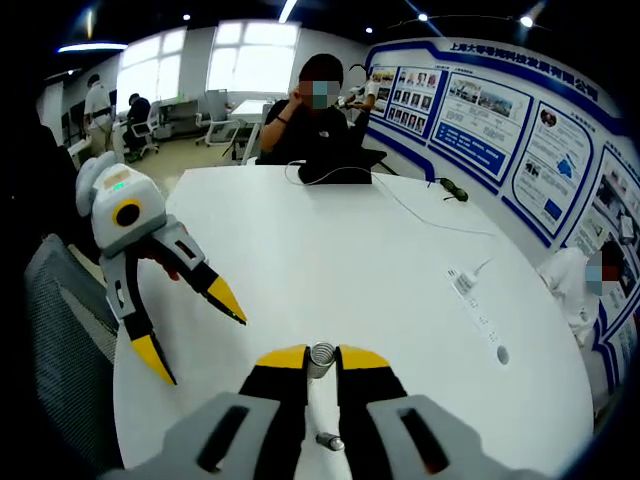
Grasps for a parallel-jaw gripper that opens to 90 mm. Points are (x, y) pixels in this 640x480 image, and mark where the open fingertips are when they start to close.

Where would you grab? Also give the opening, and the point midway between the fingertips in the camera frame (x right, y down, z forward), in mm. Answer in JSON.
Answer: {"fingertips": [[455, 277], [469, 295]], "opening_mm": 48, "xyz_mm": [270, 78, 342]}

